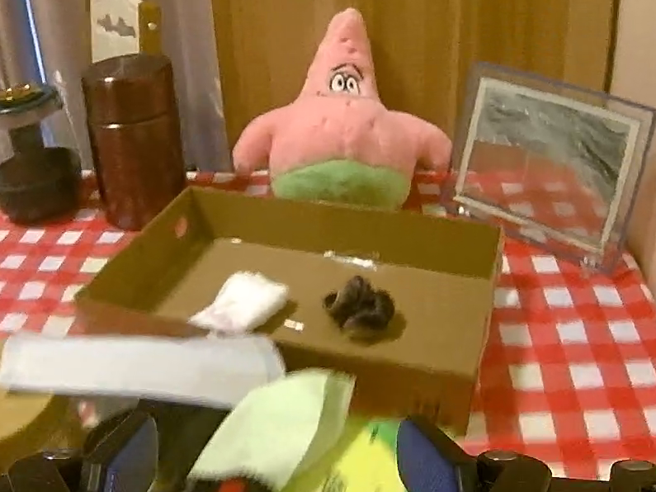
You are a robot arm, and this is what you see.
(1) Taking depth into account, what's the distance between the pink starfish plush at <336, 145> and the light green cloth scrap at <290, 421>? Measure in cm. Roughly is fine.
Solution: approx. 38 cm
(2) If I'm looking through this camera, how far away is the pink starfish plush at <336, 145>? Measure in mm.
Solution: approx. 633 mm
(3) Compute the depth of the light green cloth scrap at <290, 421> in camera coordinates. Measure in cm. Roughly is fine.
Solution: approx. 33 cm
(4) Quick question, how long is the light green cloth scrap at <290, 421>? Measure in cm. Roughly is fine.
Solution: approx. 9 cm
